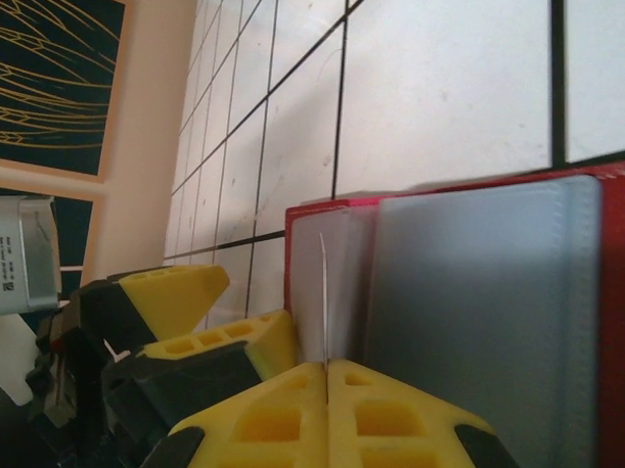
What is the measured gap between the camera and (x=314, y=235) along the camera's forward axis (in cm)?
16.0

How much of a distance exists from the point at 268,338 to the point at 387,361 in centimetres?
5.6

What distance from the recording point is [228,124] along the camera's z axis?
36.8cm

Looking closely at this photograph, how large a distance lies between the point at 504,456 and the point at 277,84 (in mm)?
251

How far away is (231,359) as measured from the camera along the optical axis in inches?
5.60

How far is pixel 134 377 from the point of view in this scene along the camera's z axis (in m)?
0.131

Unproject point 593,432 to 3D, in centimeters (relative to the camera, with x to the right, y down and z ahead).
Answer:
(5.0, 3.5, 7.0)

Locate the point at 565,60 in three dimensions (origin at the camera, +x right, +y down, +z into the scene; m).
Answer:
(0.057, -0.039, 0.090)

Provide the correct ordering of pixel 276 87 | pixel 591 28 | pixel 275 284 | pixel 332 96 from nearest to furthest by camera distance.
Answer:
pixel 591 28 → pixel 332 96 → pixel 275 284 → pixel 276 87

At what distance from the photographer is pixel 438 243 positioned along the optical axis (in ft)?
0.332

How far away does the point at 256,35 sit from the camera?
326 mm

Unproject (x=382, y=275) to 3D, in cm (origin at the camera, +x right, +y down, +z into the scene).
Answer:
(2.1, 1.2, 12.1)

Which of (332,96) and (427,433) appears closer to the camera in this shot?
(427,433)

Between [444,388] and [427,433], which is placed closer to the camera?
[427,433]

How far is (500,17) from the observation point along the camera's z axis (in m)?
0.108

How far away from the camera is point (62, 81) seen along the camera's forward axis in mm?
648

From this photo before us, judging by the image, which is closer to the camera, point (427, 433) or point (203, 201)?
point (427, 433)

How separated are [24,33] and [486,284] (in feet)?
2.615

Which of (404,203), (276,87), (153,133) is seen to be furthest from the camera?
(153,133)

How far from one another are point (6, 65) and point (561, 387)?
79.9 centimetres

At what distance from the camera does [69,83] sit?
25.66 inches

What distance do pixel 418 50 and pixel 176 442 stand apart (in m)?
0.135

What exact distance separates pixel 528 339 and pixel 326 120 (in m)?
0.142
